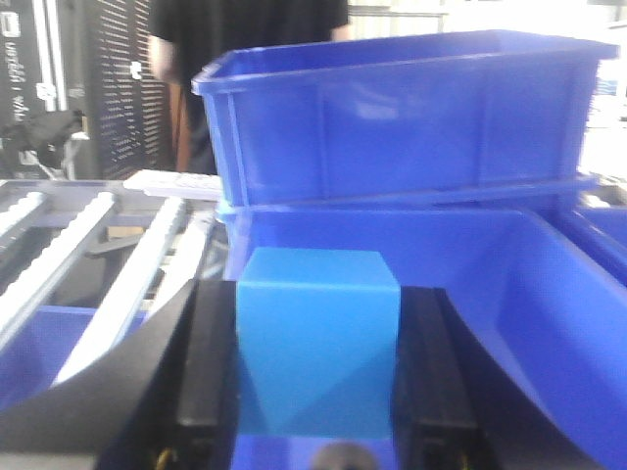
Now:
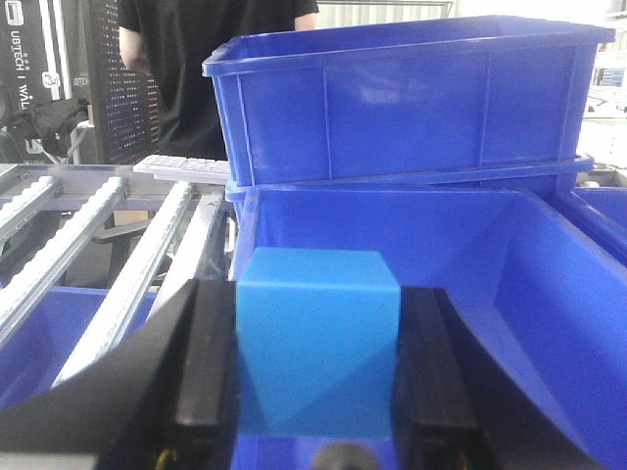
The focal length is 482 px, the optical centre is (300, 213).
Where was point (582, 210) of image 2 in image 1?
[585, 229]
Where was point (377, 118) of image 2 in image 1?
[374, 136]
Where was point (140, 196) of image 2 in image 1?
[132, 212]
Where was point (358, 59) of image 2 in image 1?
[353, 76]
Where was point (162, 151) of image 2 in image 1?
[155, 165]
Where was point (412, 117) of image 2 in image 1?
[410, 135]
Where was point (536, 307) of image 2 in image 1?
[540, 333]
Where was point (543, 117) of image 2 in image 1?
[544, 135]
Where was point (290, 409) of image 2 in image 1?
moved
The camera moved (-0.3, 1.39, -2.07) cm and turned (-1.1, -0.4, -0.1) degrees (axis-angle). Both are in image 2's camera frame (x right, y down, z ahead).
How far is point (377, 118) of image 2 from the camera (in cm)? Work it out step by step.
In image 1: (374, 136)
Lens distortion: small
Corrected for the turn = (374, 136) rotated by (1.1, 0.4, 0.1) degrees = (378, 127)
Disparity in y = 127 − 118 = 9 px, too small to triangulate
Depth ≈ 59.1 cm
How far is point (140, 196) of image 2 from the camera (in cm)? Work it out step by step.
In image 1: (132, 212)
Lens distortion: small
Corrected for the turn = (132, 212) rotated by (1.1, 0.4, 0.1) degrees = (136, 202)
Disparity in y = 202 − 196 = 6 px, too small to triangulate
Depth ≈ 105.4 cm
